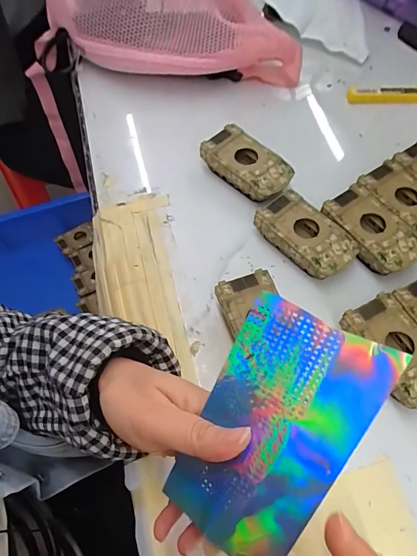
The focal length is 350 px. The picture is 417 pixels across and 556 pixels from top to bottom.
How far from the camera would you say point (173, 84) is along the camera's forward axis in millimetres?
511

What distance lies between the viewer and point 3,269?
2.449ft

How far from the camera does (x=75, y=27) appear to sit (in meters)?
0.506

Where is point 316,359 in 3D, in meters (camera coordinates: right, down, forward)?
(0.053, 0.042, 0.167)

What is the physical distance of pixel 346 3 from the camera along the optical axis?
582 millimetres

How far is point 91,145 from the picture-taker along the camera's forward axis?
18.54 inches

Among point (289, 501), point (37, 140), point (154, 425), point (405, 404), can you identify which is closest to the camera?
point (289, 501)

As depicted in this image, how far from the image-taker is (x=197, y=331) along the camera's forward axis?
321mm

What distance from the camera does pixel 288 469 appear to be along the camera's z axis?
15.0 cm

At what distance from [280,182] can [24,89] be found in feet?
1.750

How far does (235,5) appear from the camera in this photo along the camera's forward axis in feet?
1.835

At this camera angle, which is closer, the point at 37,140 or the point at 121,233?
the point at 121,233

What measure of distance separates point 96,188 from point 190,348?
220 mm

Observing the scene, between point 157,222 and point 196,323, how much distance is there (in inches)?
4.93

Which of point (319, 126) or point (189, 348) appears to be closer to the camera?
point (189, 348)

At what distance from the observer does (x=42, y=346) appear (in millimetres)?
245

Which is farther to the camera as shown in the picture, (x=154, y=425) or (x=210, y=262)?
(x=210, y=262)

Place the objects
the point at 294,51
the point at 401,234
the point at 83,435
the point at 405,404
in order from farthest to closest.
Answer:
the point at 294,51 → the point at 401,234 → the point at 405,404 → the point at 83,435

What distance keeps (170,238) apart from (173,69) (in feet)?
0.736

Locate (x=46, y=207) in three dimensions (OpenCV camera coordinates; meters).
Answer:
(-0.304, -0.113, 0.722)

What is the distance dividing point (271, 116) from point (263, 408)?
42.5 centimetres

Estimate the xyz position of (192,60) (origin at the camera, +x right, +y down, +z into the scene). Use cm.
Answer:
(-1.8, -23.0, 48.6)

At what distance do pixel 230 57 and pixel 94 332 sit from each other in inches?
15.44
